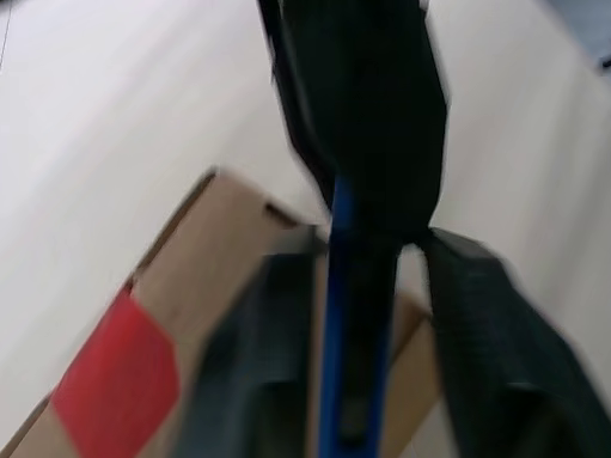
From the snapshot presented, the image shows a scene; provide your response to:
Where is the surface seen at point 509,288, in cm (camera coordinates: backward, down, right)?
(-7.4, 1.0, 3.3)

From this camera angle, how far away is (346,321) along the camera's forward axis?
100mm

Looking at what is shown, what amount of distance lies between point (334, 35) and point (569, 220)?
160 mm

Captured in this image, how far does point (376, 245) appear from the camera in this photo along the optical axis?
98 millimetres

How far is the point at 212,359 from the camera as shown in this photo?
0.225ft

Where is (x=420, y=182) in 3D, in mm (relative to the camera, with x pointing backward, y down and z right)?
(-99, -10, 25)

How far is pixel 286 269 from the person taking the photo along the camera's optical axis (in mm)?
80

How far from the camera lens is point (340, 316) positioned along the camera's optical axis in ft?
0.329

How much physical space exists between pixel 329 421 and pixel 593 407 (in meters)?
0.056

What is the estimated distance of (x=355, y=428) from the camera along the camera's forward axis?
0.103 meters

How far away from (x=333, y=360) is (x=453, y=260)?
0.036 meters

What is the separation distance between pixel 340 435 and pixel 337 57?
0.080m

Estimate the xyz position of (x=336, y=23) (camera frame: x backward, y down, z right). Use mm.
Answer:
(-94, -42, 6)

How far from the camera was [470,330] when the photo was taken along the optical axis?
6.8 cm

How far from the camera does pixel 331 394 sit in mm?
102

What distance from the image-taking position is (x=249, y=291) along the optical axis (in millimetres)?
78

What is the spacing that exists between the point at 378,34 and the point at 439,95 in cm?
1.8

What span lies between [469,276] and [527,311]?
10mm
